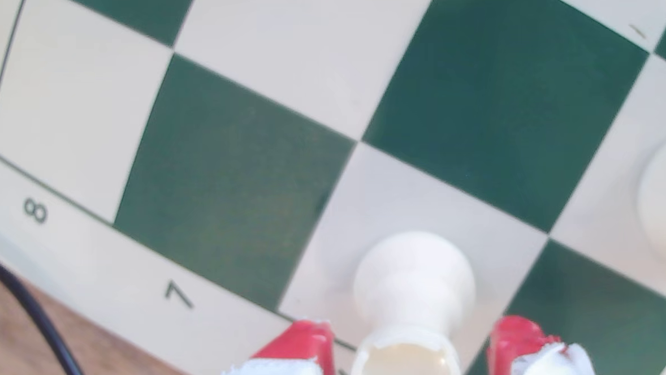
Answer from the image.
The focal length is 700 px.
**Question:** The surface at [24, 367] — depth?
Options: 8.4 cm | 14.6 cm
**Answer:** 14.6 cm

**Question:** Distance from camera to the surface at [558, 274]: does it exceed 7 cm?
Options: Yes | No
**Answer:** Yes

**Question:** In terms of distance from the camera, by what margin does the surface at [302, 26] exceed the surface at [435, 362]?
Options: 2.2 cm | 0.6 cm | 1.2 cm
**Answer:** 2.2 cm

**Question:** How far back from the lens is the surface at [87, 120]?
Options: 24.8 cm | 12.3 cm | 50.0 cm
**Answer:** 12.3 cm

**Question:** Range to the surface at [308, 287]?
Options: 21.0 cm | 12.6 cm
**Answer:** 12.6 cm

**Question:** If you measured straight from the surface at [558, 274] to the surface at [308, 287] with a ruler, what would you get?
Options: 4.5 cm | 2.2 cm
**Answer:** 4.5 cm

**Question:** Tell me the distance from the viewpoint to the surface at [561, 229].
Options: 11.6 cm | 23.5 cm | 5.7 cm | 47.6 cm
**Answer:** 11.6 cm

